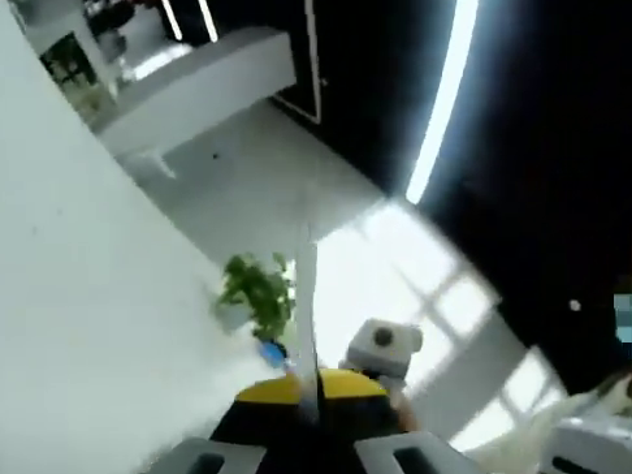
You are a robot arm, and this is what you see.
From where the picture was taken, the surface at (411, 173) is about two hundred ninety-four centimetres away.
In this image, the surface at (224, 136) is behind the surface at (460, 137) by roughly one hundred twenty-three centimetres.
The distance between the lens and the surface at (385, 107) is two hundred sixty-three centimetres.
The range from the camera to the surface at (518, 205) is two hundred three centimetres.
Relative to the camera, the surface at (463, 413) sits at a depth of one hundred ninety-eight centimetres.
